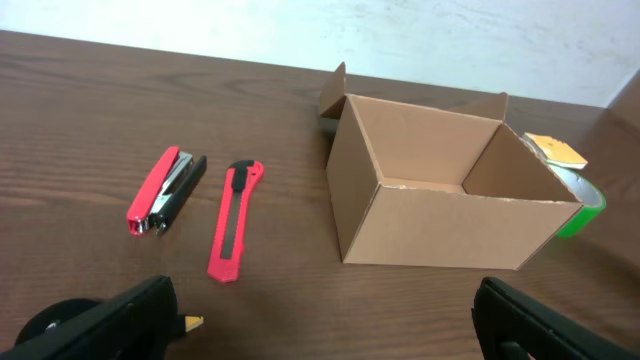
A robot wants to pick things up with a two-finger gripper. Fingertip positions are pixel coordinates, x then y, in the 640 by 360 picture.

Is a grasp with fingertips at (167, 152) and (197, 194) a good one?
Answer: No

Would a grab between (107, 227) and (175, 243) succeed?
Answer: No

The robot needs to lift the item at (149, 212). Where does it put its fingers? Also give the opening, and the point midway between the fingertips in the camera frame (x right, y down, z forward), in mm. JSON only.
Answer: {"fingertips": [[139, 185], [199, 198]], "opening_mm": 56, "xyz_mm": [-142, 10, 299]}

